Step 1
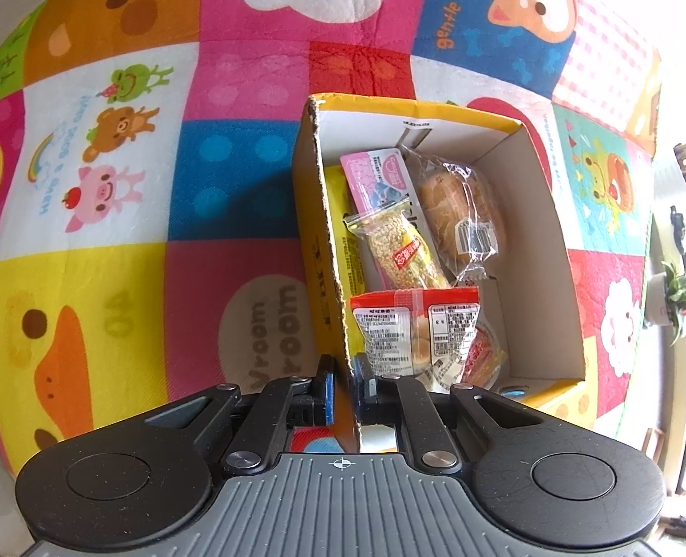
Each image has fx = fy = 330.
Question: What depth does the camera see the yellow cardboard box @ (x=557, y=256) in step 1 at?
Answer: Roughly 0.183 m

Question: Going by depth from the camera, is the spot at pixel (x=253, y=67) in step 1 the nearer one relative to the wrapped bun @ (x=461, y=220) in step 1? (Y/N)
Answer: N

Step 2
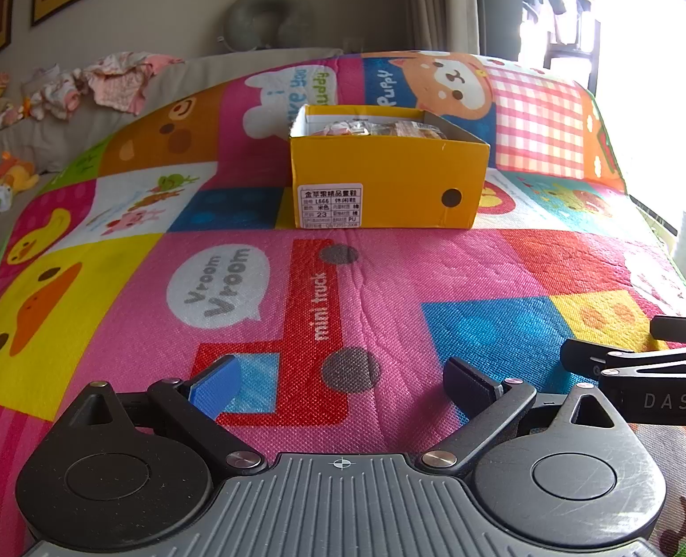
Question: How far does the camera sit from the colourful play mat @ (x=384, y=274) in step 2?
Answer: Roughly 0.231 m

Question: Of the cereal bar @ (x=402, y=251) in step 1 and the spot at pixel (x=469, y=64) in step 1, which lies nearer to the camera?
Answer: The cereal bar @ (x=402, y=251) in step 1

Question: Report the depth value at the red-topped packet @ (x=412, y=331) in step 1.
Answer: Roughly 0.164 m

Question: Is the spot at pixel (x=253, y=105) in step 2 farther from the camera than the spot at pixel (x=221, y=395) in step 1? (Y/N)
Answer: Y

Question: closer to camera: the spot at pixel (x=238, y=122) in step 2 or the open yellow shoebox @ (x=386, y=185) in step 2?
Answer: The open yellow shoebox @ (x=386, y=185) in step 2

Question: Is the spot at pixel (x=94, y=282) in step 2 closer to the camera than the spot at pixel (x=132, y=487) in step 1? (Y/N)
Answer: N

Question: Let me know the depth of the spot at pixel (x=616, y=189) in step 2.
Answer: Roughly 0.454 m

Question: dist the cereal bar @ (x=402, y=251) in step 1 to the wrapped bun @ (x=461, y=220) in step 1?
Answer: Roughly 0.044 m

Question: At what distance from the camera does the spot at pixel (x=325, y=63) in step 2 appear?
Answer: Roughly 0.438 m

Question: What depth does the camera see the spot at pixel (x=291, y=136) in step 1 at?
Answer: Roughly 0.233 m

